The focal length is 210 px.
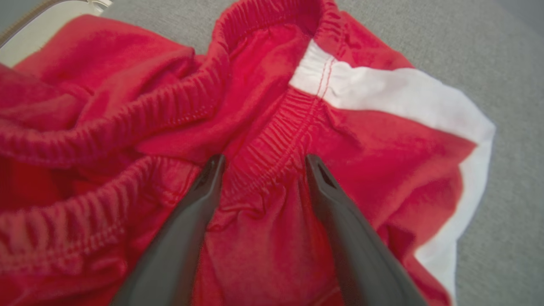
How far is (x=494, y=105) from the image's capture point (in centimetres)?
11.2

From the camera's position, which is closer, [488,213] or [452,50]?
[488,213]

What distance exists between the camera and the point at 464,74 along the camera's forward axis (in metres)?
0.116

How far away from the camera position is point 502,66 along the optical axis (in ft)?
0.394

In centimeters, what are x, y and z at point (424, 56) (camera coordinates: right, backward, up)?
(8.8, -11.8, 5.2)

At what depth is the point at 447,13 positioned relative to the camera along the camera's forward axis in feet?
0.421

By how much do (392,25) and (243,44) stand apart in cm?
9.0

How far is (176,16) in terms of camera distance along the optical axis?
0.424 feet

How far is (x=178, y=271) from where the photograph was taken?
5.6cm

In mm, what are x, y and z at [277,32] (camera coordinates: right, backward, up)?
(4, -127, 69)

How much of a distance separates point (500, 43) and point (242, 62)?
6.50 inches

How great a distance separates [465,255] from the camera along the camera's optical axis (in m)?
0.093

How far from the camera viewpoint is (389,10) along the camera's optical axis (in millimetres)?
125

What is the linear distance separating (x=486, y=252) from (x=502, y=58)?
11.7 cm

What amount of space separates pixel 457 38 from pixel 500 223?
0.108 meters

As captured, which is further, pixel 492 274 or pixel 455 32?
pixel 455 32
